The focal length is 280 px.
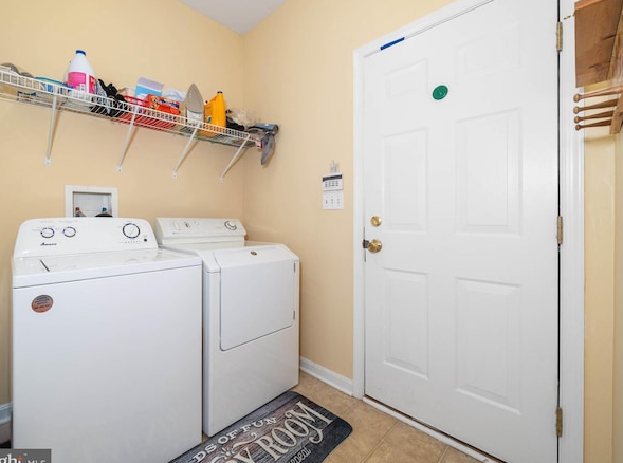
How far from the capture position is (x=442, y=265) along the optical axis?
4.66ft

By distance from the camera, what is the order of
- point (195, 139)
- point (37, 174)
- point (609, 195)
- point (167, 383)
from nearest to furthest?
1. point (609, 195)
2. point (167, 383)
3. point (37, 174)
4. point (195, 139)

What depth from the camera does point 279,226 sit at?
220 cm

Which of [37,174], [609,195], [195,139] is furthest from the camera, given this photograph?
[195,139]

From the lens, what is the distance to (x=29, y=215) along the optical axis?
1517mm

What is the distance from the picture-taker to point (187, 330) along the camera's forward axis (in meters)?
1.34

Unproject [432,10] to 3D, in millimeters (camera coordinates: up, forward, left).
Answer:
(1131, 1402, -613)

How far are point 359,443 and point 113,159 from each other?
2193mm

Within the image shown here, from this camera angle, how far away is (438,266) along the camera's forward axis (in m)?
1.43

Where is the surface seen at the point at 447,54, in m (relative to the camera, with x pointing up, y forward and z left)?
(0.88, 1.36, -0.67)

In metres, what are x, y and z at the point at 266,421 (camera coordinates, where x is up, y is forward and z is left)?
(-1.03, 1.56, 0.25)

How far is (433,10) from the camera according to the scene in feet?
4.59

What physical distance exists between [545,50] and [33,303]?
2.14 metres

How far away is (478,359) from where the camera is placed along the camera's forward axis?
1337 mm

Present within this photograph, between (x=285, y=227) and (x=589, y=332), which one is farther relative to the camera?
(x=285, y=227)

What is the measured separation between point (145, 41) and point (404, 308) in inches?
96.0

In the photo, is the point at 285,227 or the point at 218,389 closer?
the point at 218,389

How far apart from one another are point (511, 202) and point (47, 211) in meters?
2.39

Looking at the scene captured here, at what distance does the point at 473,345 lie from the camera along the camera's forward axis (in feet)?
4.43

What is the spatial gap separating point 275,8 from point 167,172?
1.53 m

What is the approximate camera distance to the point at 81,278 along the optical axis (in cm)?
104

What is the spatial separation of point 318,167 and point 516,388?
1548 millimetres

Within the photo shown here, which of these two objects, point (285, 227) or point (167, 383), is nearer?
point (167, 383)
